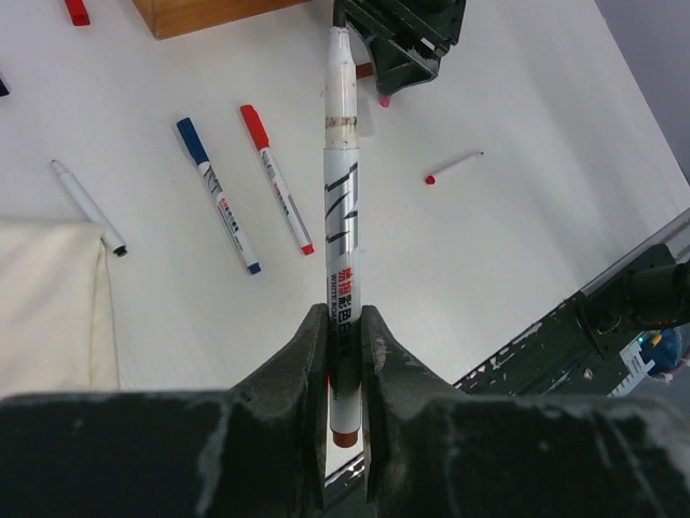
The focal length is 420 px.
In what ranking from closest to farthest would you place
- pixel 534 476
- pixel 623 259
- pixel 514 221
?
pixel 534 476
pixel 514 221
pixel 623 259

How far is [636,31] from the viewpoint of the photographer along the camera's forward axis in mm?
654

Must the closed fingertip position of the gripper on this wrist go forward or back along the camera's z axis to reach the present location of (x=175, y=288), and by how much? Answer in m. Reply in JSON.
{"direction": "forward", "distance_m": 0.171}

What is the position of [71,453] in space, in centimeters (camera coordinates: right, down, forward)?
(-2.1, 1.5, 3.1)

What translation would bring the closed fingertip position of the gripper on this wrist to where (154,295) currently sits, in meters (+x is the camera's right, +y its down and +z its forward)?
(-0.145, 0.008, 0.164)

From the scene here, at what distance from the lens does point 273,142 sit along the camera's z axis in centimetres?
37.5

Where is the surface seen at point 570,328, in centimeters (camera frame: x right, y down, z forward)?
(24.3, 7.8, 46.4)

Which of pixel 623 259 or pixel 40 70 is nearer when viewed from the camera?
pixel 40 70

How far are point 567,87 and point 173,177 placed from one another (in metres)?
0.51

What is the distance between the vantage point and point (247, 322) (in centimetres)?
33.5

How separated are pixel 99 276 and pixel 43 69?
16.7cm

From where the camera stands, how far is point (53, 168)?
0.992 ft

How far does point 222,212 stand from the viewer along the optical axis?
0.34m

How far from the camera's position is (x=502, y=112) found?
1.621ft

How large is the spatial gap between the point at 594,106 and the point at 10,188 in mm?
652

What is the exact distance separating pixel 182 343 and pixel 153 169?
13.8cm

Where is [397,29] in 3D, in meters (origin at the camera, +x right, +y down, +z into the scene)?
(0.035, -0.175, 0.319)

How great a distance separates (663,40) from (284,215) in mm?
664

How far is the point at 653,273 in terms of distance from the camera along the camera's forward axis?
46.6cm

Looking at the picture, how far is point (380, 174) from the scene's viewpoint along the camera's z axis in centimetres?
41.1

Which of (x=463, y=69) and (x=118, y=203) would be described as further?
(x=463, y=69)

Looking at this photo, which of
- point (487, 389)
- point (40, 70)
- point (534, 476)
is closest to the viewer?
point (534, 476)

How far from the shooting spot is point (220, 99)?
0.36 metres

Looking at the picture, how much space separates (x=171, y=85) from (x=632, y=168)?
22.84 inches

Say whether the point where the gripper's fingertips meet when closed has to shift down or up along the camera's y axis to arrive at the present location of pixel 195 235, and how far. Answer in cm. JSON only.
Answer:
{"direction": "up", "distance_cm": 3.7}

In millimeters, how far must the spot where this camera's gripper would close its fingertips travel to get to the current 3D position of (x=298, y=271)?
215

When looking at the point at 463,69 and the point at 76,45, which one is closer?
the point at 76,45
